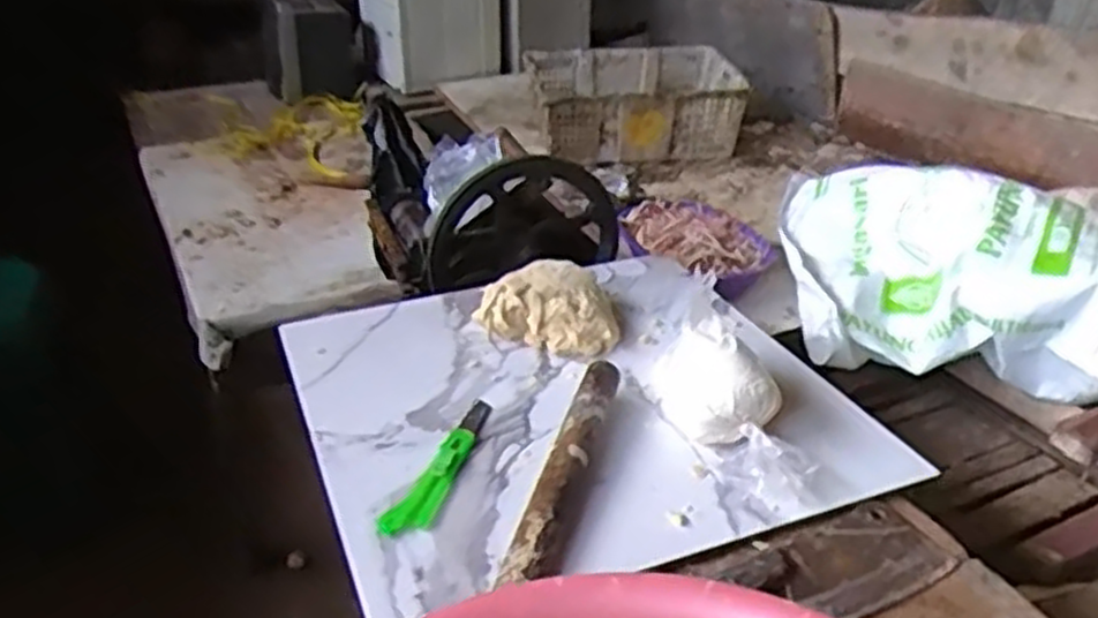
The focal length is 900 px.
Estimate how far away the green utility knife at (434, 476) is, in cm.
79.2
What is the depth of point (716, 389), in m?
0.81
